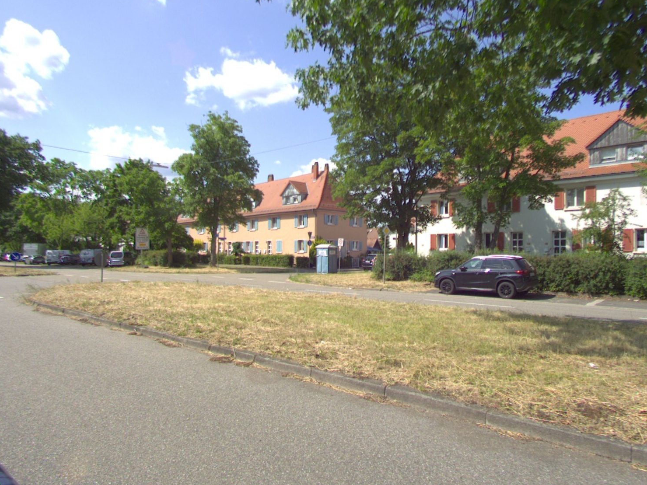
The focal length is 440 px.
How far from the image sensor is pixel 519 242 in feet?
102

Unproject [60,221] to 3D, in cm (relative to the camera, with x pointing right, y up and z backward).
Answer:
(-4374, 343, -7292)

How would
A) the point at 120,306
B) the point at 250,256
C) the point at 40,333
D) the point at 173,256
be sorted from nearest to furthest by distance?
the point at 40,333
the point at 120,306
the point at 173,256
the point at 250,256

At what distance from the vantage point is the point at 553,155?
19.0 metres

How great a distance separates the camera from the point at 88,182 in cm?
7429

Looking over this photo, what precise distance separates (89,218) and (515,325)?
220ft

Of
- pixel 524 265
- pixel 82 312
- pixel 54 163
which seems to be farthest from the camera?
pixel 54 163

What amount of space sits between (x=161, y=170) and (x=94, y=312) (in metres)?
20.2

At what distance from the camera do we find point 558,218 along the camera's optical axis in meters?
29.1

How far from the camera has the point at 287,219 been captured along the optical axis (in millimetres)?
50946

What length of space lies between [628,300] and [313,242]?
33.7m

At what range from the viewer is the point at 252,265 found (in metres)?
50.7

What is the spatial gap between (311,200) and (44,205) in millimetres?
50908

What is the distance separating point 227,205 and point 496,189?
79.0ft

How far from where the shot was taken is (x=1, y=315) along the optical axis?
11.5 meters

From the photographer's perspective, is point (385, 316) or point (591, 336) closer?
point (591, 336)

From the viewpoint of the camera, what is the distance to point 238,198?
38.5 metres

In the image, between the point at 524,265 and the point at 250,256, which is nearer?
the point at 524,265

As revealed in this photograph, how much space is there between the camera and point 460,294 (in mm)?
18027

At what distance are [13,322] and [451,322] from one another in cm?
983

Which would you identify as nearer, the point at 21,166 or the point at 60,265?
the point at 21,166

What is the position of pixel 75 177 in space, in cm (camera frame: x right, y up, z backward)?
(-4179, 1067, -7417)

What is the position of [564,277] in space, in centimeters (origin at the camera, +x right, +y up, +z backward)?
(969, -138, -1743)
